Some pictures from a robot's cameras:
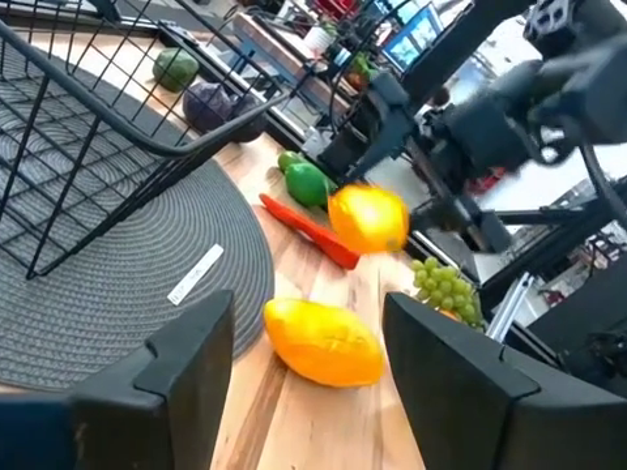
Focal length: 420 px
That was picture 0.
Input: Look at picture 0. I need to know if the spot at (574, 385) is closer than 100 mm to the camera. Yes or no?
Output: yes
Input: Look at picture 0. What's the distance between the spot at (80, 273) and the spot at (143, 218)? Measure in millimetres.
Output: approx 84 mm
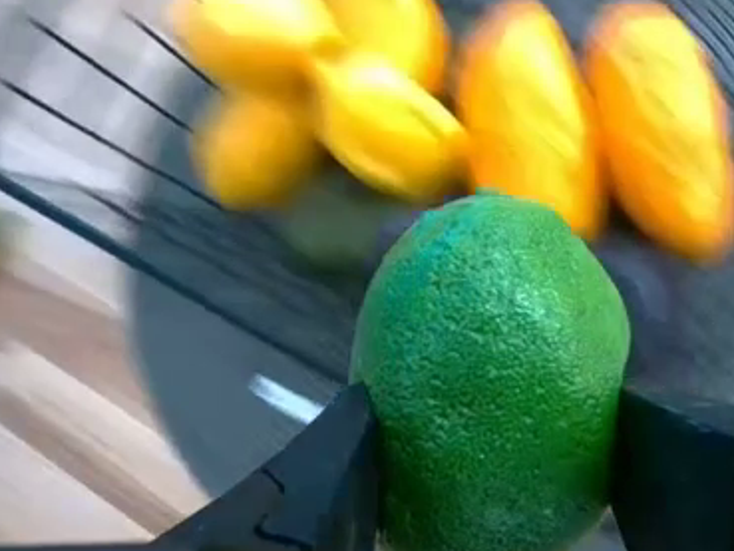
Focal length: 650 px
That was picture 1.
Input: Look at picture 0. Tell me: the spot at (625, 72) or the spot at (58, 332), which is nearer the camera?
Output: That would be the spot at (58, 332).
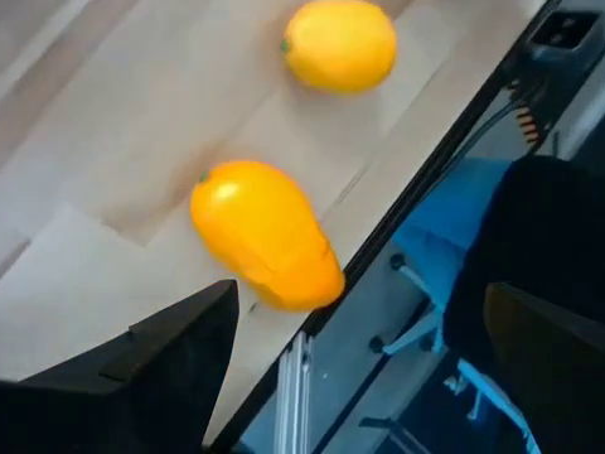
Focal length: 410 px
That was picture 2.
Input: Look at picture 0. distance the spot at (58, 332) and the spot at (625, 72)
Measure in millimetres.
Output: I'd say 431 mm.
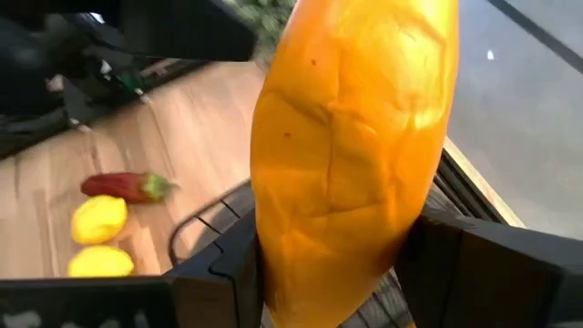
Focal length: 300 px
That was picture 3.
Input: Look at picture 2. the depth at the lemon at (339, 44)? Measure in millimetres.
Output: 199 mm from the camera.
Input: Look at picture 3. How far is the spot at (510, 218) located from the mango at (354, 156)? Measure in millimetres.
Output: Roughly 364 mm.
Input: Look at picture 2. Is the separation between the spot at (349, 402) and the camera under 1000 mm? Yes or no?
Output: no
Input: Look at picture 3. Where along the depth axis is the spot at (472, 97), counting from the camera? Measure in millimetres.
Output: Roughly 1362 mm.
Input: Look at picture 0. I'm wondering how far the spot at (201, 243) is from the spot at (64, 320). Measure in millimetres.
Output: Best guess: 145 mm.
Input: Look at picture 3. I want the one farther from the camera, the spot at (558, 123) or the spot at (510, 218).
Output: The spot at (558, 123) sits farther back.
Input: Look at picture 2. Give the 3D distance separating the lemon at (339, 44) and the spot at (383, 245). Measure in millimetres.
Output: Looks like 176 mm.
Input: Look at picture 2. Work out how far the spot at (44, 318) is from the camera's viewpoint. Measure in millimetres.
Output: I'd say 214 mm.
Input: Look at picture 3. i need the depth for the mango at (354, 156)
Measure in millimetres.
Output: Looks like 67 mm.
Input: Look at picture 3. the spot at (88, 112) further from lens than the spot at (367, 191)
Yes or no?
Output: yes
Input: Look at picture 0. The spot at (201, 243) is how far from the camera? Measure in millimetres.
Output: Looks like 349 mm.
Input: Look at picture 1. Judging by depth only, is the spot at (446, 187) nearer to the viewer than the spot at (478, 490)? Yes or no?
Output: no
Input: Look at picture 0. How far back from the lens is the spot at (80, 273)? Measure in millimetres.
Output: About 243 mm from the camera.
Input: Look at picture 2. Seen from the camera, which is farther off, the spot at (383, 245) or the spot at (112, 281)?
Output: The spot at (383, 245).
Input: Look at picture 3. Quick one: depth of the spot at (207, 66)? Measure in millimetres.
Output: It's roughly 502 mm from the lens.
